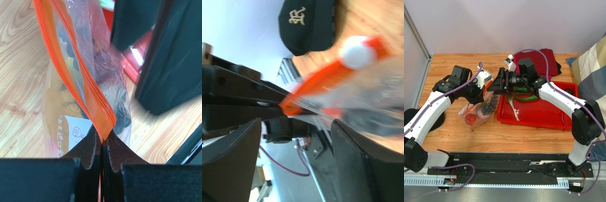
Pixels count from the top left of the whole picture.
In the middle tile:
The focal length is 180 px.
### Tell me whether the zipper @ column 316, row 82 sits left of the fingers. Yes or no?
No

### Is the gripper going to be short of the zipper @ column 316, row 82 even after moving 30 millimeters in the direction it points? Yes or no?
No

